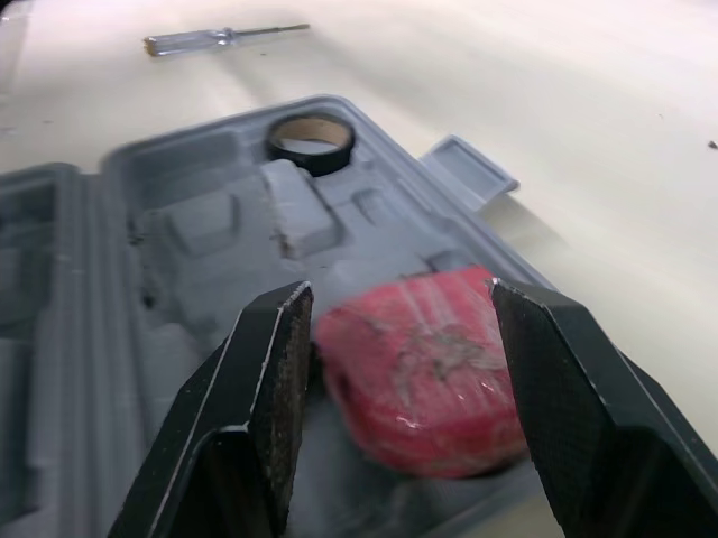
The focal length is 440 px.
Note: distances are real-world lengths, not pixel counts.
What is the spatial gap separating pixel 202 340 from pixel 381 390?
0.198ft

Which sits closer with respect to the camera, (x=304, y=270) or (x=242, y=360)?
(x=242, y=360)

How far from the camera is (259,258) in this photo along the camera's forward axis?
15.7cm

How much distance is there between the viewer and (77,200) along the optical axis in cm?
17.7

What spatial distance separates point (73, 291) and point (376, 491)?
114mm

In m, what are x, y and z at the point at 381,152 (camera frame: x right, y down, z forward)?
(0.010, -0.051, 0.193)

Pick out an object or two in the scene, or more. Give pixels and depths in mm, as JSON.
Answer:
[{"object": "tape measure", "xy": [421, 371], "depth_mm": 107}, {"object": "screwdriver", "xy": [226, 37], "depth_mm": 341}]

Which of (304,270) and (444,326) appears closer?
(444,326)

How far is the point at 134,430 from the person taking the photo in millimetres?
105

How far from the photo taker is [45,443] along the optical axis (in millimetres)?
109

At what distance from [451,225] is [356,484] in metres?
0.090

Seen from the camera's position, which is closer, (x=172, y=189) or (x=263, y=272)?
(x=263, y=272)

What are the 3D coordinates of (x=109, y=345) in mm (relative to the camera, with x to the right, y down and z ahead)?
(-71, 22, 123)

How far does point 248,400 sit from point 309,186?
12.8 cm

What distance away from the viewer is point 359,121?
8.31 inches

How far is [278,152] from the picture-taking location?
0.193 meters

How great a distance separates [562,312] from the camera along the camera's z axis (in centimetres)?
7.5

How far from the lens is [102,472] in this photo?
0.328 ft
